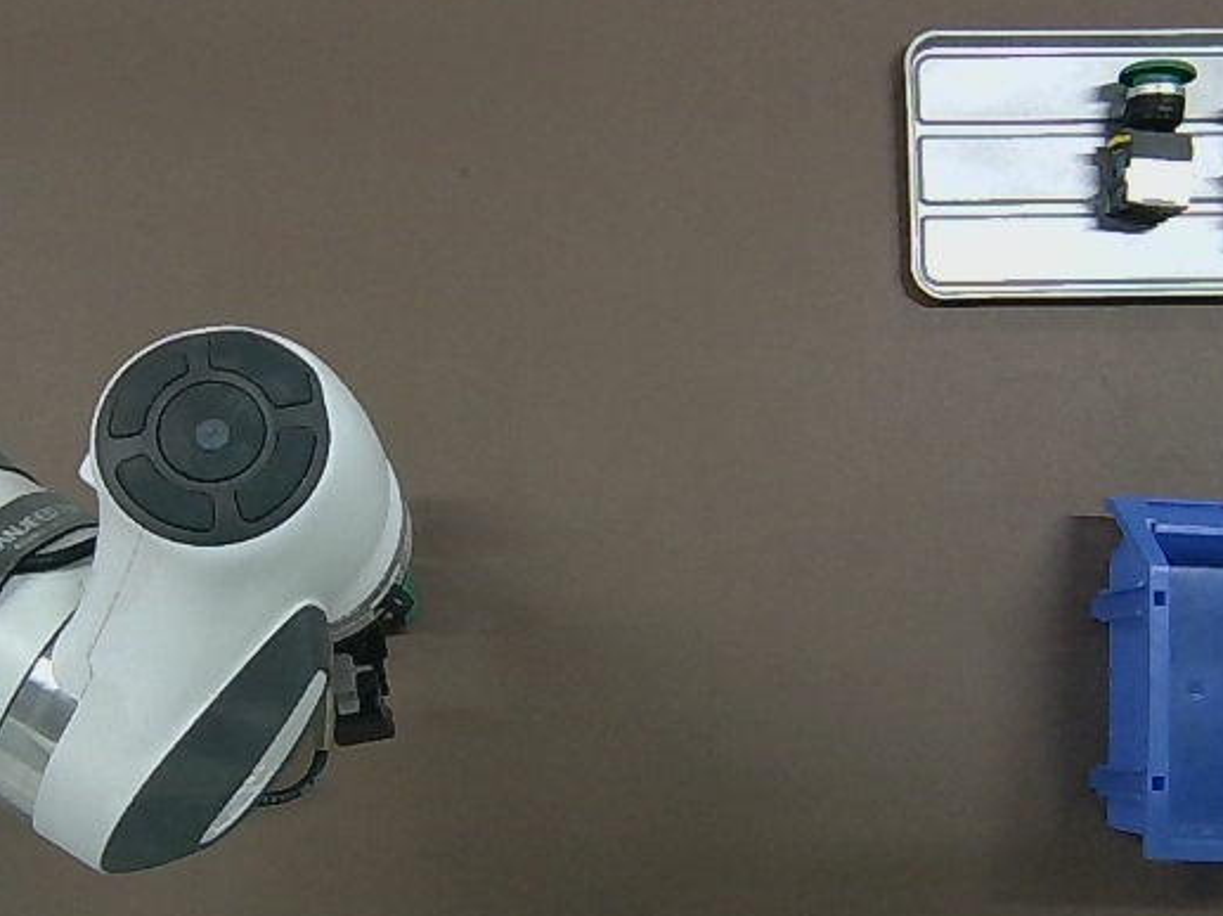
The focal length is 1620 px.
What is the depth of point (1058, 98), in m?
0.878
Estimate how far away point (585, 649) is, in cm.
84.9
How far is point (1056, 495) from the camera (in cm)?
85.3
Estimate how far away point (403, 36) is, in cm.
88.1
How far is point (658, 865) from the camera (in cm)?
84.2
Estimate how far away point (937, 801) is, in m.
0.844
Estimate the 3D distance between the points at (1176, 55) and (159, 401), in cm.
65.5
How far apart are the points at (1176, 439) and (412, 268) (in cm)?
41.4
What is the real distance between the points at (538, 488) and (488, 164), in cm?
18.0
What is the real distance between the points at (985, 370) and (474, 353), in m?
0.272
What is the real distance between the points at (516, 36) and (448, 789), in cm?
40.7
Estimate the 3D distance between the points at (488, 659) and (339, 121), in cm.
30.1
